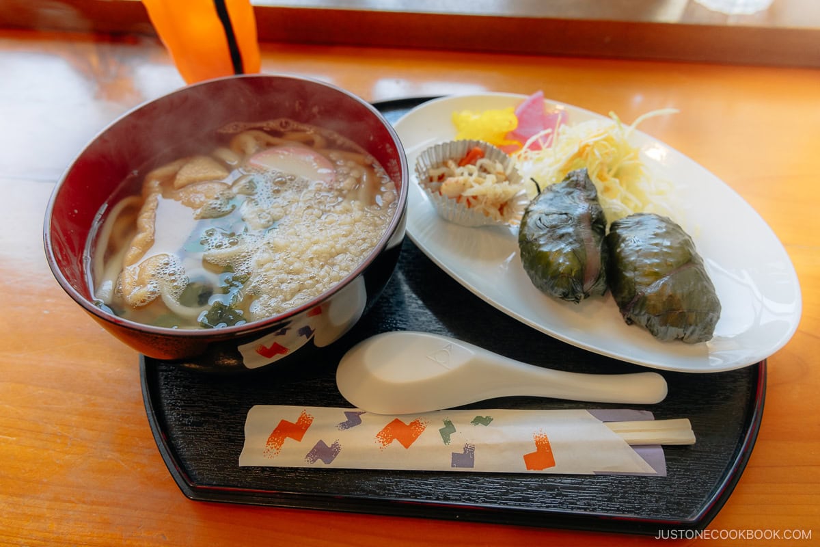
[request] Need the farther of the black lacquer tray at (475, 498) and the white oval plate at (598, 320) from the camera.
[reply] The white oval plate.
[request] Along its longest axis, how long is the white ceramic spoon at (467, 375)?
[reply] Approx. 17.6 centimetres.
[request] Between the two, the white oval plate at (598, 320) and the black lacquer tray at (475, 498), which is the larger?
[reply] The black lacquer tray.
